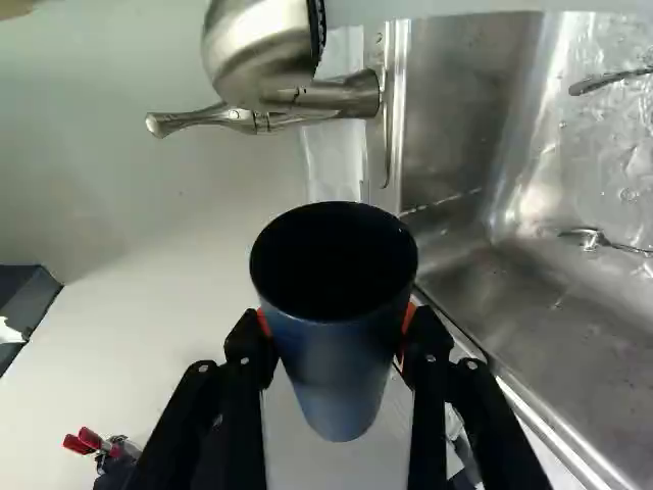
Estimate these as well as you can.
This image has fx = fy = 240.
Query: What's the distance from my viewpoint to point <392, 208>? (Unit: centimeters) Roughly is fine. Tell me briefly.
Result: The camera sees point <392, 208> at a depth of 40 cm.
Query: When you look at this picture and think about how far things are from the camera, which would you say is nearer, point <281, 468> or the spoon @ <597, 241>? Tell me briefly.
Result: Between point <281, 468> and the spoon @ <597, 241>, the one more in the foreground is the spoon @ <597, 241>.
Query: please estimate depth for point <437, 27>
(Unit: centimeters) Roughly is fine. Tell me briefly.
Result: Seen from the camera, point <437, 27> lies at a depth of 27 cm.
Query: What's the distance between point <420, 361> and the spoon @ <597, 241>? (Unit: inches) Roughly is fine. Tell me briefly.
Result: distance from point <420, 361> to the spoon @ <597, 241> is roughly 15 in
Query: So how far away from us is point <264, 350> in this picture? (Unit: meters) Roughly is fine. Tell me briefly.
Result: The distance between the lens and point <264, 350> is 0.13 m.
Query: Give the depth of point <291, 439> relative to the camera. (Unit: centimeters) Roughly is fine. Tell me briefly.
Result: The camera is separated from point <291, 439> by 43 cm.
